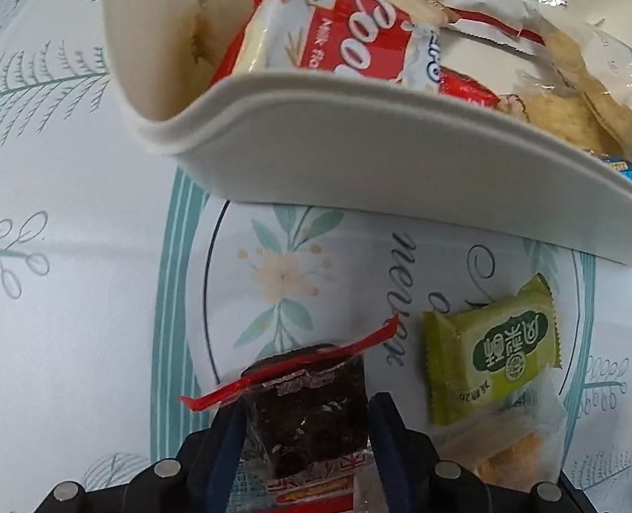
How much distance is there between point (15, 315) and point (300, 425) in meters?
0.11

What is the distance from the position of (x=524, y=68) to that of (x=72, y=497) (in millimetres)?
254

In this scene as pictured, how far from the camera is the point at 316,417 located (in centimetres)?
9.6

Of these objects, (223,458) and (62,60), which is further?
(62,60)

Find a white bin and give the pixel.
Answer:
(361,152)

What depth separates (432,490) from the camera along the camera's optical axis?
62mm

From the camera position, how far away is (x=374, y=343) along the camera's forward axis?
114mm

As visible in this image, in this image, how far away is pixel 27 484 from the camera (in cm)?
8.0

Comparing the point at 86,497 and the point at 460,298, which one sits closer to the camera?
the point at 86,497

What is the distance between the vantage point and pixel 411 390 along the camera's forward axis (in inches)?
4.56

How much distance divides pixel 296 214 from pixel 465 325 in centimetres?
6.5

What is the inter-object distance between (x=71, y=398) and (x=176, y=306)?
0.05 metres

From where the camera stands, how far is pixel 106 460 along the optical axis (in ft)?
0.30

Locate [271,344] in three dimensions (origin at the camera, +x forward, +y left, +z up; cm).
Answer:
(10.8, 1.4, -2.8)

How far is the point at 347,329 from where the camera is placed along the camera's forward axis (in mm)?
113

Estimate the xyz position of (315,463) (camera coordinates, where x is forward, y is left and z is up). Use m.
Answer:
(0.095, 0.000, -0.064)

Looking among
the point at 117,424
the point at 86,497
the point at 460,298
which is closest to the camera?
the point at 86,497

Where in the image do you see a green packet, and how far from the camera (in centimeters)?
(498,354), 10.3 centimeters

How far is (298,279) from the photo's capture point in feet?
0.37
